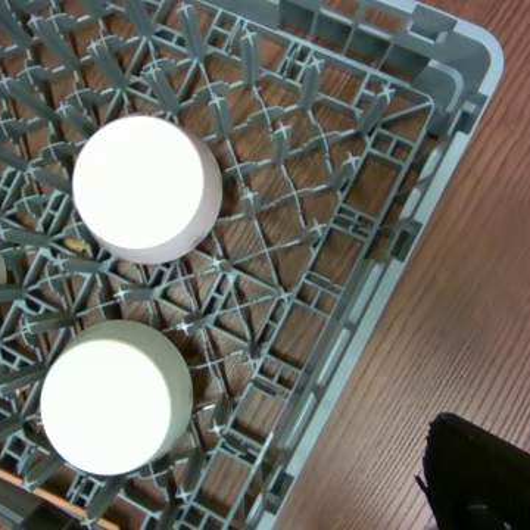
Determine if the end effector, advanced 9.9 cm along its pointing direction, would still be short of the wooden stick. (Y/N)
=> Y
State whether the wooden stick appears left or right of the gripper.
=> left
